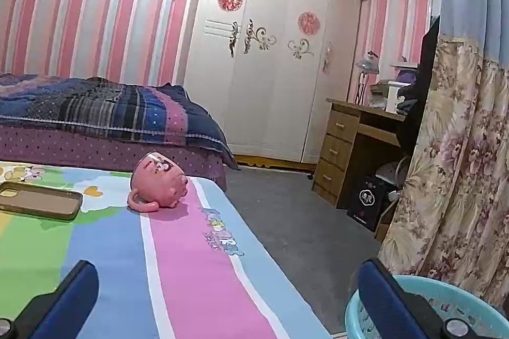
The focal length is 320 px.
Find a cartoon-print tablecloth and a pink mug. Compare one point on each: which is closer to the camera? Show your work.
Cartoon-print tablecloth: at (122, 294), depth ~ 28.9 cm
Pink mug: at (161, 188), depth ~ 48.0 cm
Compare the depths: 28.9 < 48.0
Closer to the camera: cartoon-print tablecloth
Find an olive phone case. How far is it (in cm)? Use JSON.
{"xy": [35, 201], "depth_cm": 41.6}
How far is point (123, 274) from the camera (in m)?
0.320
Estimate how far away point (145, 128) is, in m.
1.188
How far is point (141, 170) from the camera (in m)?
0.482
